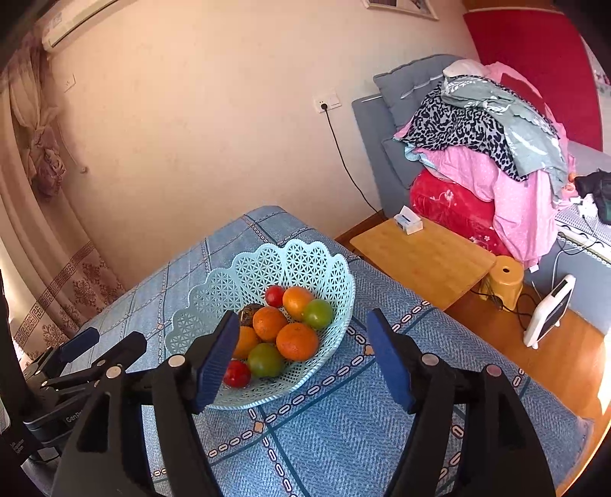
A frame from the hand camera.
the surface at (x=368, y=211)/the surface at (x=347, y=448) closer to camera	the surface at (x=347, y=448)
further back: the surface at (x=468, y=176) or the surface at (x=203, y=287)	the surface at (x=468, y=176)
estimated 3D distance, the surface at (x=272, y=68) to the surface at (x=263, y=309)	52.2 inches
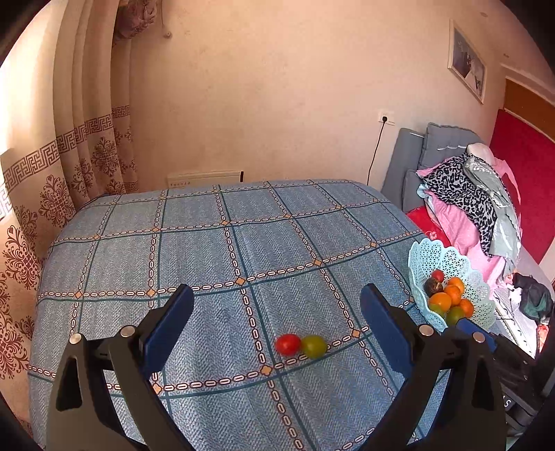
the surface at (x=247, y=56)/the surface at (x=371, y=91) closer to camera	the surface at (x=247, y=56)
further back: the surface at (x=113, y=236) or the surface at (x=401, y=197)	the surface at (x=401, y=197)
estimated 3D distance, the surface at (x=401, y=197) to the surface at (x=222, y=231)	59.4 inches
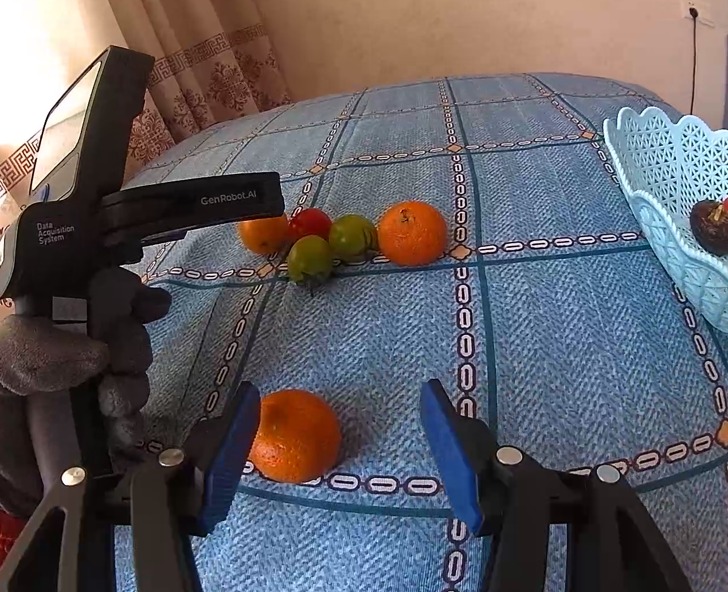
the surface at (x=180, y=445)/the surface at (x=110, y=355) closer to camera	the surface at (x=110, y=355)
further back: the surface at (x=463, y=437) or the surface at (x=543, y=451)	the surface at (x=543, y=451)
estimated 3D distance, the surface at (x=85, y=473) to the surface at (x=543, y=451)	6.0 inches
